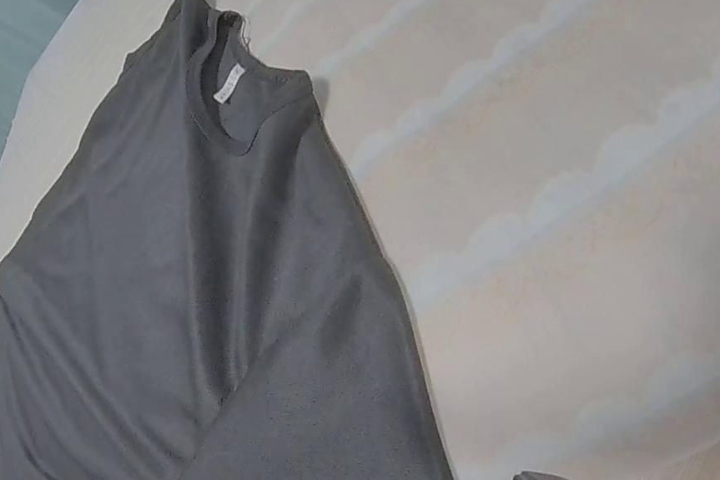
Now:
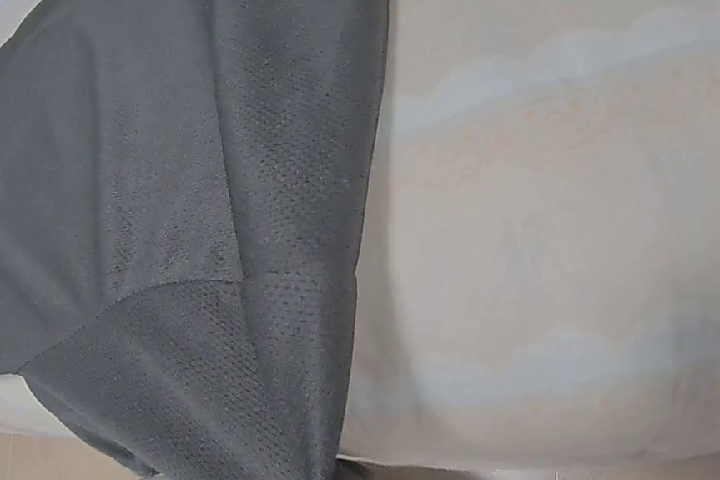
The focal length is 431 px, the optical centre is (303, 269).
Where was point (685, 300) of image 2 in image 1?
[603, 398]
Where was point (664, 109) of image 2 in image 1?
[566, 269]
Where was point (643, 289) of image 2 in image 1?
[573, 398]
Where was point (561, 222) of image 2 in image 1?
[509, 368]
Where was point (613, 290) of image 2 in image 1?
[553, 404]
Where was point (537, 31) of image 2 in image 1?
[469, 220]
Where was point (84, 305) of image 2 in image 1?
[192, 474]
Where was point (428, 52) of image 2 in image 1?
[396, 251]
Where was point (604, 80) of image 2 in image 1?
[521, 255]
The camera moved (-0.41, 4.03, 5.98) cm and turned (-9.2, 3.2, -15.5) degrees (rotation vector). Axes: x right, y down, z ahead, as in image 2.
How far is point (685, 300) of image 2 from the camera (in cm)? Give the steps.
Match in image 1: (603, 398)
Lens distortion: too large to triangulate
Estimated depth ~ 7.7 cm
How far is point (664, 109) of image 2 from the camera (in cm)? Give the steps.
Match in image 1: (566, 269)
Lens distortion: too large to triangulate
Estimated depth ~ 8.3 cm
